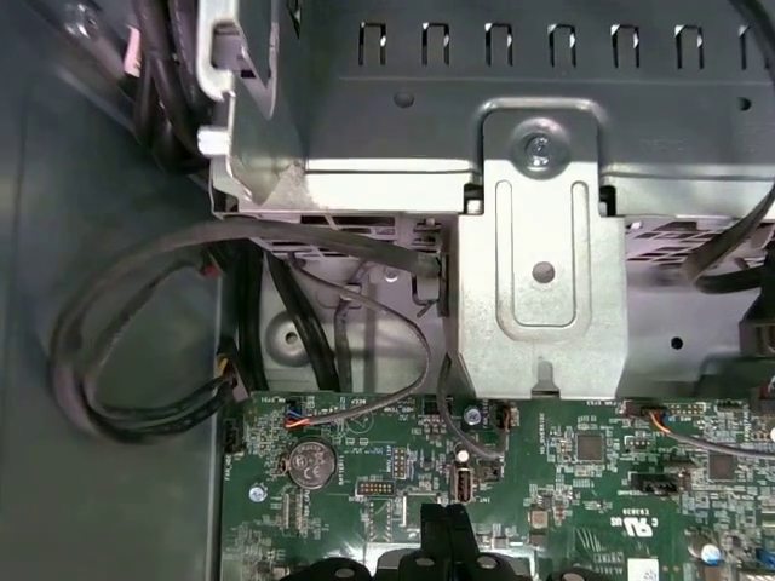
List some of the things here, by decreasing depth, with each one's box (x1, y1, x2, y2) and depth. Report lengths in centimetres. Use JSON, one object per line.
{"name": "black cable", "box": [334, 263, 368, 392], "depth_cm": 22.4}
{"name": "black cable", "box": [266, 254, 340, 391], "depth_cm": 22.0}
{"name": "black cable", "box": [236, 241, 269, 392], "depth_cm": 21.8}
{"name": "green circuit board", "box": [222, 395, 775, 581], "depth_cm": 21.4}
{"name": "metal screw", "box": [463, 405, 482, 427], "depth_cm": 21.3}
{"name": "metal screw", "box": [248, 483, 268, 502], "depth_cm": 21.1}
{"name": "black cable", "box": [695, 266, 763, 294], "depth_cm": 16.6}
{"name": "gray metal drive cage", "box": [197, 0, 774, 398], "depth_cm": 13.7}
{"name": "metal screw", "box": [526, 136, 551, 168], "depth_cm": 13.7}
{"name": "silver metal bracket", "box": [450, 99, 627, 399], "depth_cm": 13.6}
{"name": "black cable", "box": [51, 219, 440, 443], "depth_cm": 11.2}

